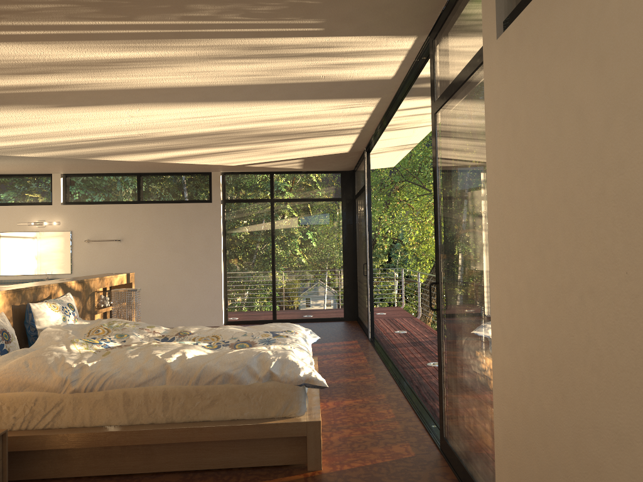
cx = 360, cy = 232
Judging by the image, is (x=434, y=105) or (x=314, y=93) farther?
(x=314, y=93)

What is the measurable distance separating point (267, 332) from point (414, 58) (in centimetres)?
219

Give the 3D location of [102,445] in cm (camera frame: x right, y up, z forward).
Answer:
(-136, -113, 293)

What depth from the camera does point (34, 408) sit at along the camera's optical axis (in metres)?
2.99

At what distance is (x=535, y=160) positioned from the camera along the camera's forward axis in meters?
1.75

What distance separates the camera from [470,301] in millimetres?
2607

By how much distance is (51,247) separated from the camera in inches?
340

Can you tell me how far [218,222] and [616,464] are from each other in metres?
8.16

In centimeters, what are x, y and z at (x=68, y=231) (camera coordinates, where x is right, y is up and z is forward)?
(-457, 1, 868)

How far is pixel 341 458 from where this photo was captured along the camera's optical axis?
3.19 metres

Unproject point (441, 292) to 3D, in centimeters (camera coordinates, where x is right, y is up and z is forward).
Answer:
(47, -34, 318)

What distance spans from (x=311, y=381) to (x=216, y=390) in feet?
1.72

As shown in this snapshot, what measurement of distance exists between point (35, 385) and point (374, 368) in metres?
3.21

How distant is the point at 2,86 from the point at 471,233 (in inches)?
101

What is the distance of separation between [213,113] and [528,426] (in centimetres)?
329

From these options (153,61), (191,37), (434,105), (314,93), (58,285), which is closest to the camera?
(191,37)

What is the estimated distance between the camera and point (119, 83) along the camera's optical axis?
3214 millimetres

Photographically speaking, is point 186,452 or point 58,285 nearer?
point 186,452

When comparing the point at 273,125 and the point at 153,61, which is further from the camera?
the point at 273,125

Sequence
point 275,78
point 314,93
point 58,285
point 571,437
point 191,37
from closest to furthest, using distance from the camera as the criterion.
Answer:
point 571,437 → point 191,37 → point 275,78 → point 314,93 → point 58,285

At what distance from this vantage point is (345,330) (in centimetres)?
811

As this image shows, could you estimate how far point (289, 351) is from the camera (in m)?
3.32

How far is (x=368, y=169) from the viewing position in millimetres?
7428
